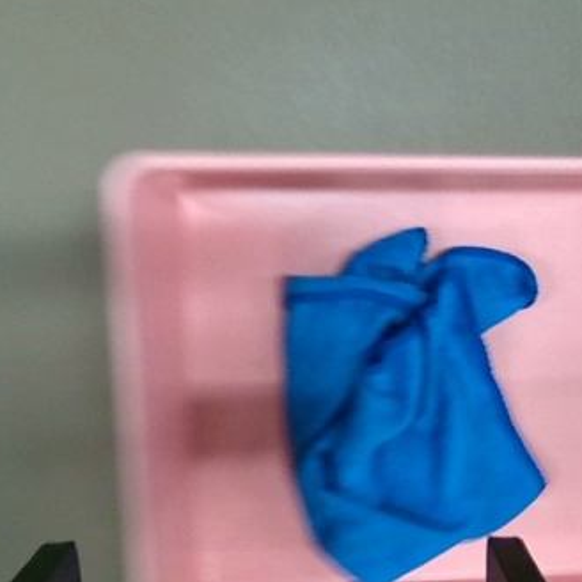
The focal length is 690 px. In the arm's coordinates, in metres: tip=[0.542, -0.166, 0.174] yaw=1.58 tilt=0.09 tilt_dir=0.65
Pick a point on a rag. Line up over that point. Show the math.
Rag: at (405, 421)
Going straight down, the gripper lands at: (283, 352)
Error right in the picture ≈ 0.057 m
Error up in the picture ≈ -0.029 m
Picture right, in the arm's axes = (cos(yaw), sin(yaw)) = (cos(1.58), sin(1.58)) = (-0.009, 1.000)
Picture up, in the arm's axes = (-sin(yaw), cos(yaw)) = (-1.000, -0.009)
Move = error right × picture right + error up × picture up = 0.057 × (-0.009, 1.000) + (-0.029) × (-1.000, -0.009) = (0.028, 0.057) m
New position = tip + move = (0.542, -0.166) + (0.028, 0.057) = (0.570, -0.109) m
Distance to move = √(0.028² + 0.057²) = 0.064 m
Lined up before the move (within 0.02 m)? 0.064 ≥ 0.02, so no
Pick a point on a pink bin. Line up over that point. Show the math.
Pink bin: at (130, 405)
Going straight down, the gripper lands at: (283, 352)
Error right in the picture ≈ -0.056 m
Error up in the picture ≈ 0.005 m (measured in the arm's xy plane; from this camera angle, the point appears below the landing spot)
Picture right, in the arm's axes = (cos(yaw), sin(yaw)) = (cos(1.58), sin(1.58)) = (-0.009, 1.000)
Picture up, in the arm's axes = (-sin(yaw), cos(yaw)) = (-1.000, -0.009)
Move = error right × picture right + error up × picture up = -0.056 × (-0.009, 1.000) + 0.005 × (-1.000, -0.009) = (-0.004, -0.056) m
New position = tip + move = (0.542, -0.166) + (-0.004, -0.056) = (0.538, -0.222) m
Distance to move = √((-0.004)² + (-0.056)²) = 0.056 m
Lined up before the move (within 0.02 m)? 0.056 ≥ 0.02, so no
